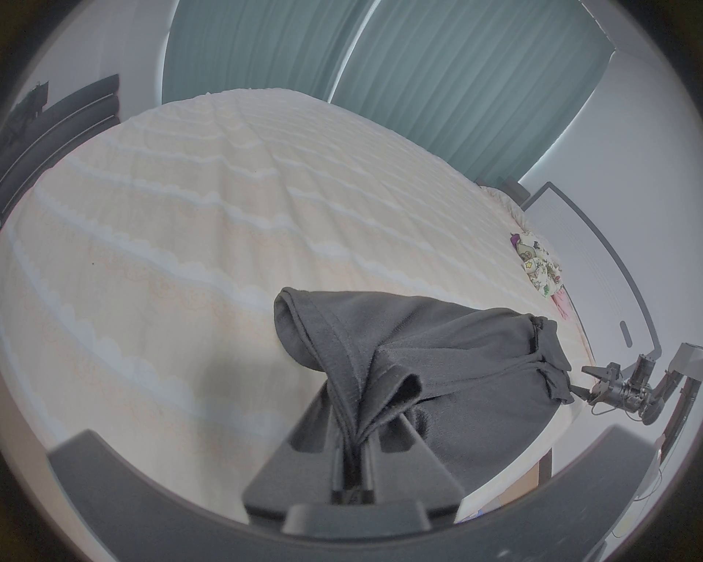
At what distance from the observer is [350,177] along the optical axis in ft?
0.96

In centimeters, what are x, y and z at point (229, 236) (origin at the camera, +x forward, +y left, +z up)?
(13.8, 10.0, 3.7)

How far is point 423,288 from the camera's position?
0.678 ft

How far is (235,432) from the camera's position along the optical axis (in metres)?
0.07

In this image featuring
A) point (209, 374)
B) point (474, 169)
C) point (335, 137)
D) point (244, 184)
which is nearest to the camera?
point (209, 374)

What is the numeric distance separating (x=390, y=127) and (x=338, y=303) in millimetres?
1612

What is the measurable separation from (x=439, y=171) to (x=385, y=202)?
630 millimetres

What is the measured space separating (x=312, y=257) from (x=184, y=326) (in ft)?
0.36

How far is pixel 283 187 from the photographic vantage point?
0.654 feet

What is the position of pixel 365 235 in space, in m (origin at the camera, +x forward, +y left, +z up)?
(0.215, -0.017, 0.053)

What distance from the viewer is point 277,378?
0.10m

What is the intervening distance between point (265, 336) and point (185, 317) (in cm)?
5.3

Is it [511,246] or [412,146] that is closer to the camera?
[511,246]

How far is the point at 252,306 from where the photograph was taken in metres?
0.12

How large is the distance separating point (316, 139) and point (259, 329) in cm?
41.2

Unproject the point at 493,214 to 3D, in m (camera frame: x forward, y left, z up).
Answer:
(0.736, -0.668, 0.315)

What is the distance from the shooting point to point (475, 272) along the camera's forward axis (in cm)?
29.4

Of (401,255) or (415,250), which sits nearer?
(401,255)

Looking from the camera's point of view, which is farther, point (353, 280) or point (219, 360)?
point (353, 280)

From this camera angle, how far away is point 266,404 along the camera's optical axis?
91 millimetres

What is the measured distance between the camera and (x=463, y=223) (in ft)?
1.36

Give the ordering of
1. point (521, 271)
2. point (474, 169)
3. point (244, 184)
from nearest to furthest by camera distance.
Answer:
point (244, 184)
point (521, 271)
point (474, 169)

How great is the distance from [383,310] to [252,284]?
101 millimetres
